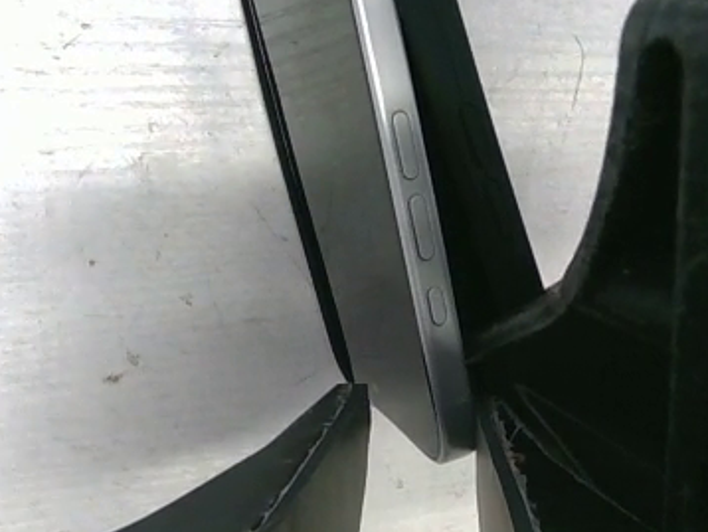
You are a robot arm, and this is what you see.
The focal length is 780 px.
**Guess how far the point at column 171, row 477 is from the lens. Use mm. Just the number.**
200

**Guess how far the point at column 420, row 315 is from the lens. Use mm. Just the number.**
149

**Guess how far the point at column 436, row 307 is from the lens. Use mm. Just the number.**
149

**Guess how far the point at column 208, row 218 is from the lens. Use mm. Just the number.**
196

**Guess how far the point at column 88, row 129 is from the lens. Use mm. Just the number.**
186

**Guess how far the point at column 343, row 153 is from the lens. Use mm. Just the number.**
164

